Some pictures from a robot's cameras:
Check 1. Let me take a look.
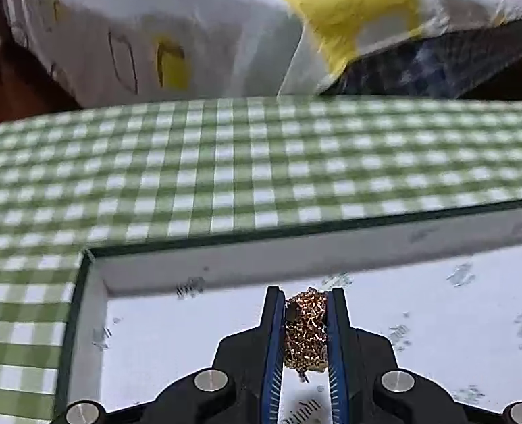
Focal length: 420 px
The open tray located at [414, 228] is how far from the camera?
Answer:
The distance between the lens and the open tray located at [414, 228] is 8.1 inches.
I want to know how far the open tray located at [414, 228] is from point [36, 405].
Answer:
The real-world distance between the open tray located at [414, 228] and point [36, 405] is approximately 8.5 inches.
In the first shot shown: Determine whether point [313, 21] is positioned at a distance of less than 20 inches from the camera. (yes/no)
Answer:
Yes
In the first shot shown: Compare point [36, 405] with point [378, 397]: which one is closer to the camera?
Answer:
Weighing point [36, 405] against point [378, 397] for camera distance, the nearer is point [378, 397].
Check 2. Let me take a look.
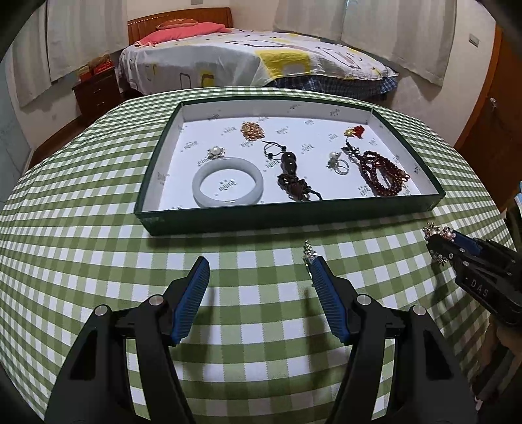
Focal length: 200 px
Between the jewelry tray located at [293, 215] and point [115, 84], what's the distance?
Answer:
Measured point to point, the jewelry tray located at [293, 215] and point [115, 84] are 83.8 inches apart.
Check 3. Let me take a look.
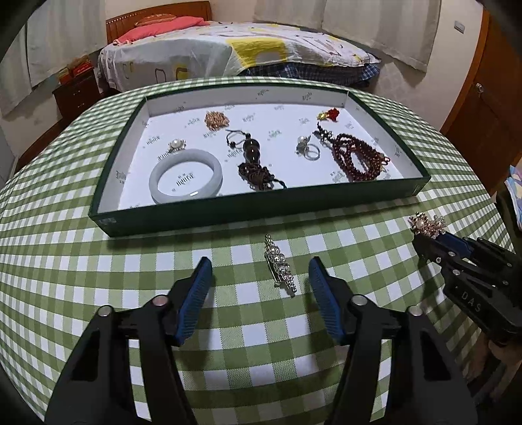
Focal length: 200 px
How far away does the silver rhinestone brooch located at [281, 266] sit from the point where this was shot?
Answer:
The distance between the lens and the silver rhinestone brooch located at [281, 266] is 5.2 inches.
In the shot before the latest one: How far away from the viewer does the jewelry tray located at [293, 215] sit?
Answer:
From where the picture was taken, the jewelry tray located at [293, 215] is about 6.1 inches away.
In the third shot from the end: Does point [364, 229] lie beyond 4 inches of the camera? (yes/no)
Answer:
Yes
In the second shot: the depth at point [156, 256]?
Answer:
In camera coordinates, point [156, 256] has a depth of 5.8 inches.
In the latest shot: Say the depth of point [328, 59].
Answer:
Point [328, 59] has a depth from the camera of 26.1 inches.
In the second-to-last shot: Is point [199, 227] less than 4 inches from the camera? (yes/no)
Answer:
No
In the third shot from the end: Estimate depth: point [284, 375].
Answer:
From the lens, point [284, 375] is about 7.1 inches away.
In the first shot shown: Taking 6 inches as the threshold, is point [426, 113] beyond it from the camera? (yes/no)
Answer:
Yes
